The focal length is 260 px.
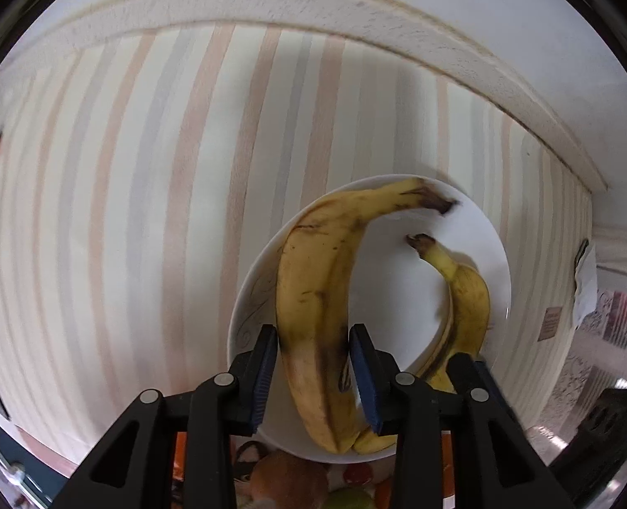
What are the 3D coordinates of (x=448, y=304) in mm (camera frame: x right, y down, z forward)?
(104, 37, 173)

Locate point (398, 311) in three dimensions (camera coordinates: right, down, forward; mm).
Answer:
(59, 39, 167)

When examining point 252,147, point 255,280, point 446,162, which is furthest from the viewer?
point 446,162

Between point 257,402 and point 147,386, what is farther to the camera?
point 147,386

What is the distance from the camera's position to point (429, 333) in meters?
0.17

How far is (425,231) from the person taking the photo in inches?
5.89

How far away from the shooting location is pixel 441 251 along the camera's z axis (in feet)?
0.49

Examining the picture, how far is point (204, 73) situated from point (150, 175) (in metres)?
0.08

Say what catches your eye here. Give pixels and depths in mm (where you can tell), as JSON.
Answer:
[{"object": "green fruit", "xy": [347, 505]}, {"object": "white plate", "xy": [492, 248], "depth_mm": 150}, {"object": "spotted banana", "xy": [318, 282], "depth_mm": 101}, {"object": "brown fruit", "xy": [289, 481], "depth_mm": 130}]

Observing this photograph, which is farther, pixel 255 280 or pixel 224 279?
pixel 224 279

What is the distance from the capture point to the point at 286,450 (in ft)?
0.44

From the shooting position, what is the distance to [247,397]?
66 millimetres

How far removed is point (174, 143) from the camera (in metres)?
0.13

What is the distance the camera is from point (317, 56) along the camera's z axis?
0.14m

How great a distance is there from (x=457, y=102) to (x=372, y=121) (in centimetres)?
9.4

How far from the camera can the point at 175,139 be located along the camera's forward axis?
0.13 meters

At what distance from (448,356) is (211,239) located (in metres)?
0.18

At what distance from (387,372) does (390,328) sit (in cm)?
9.7
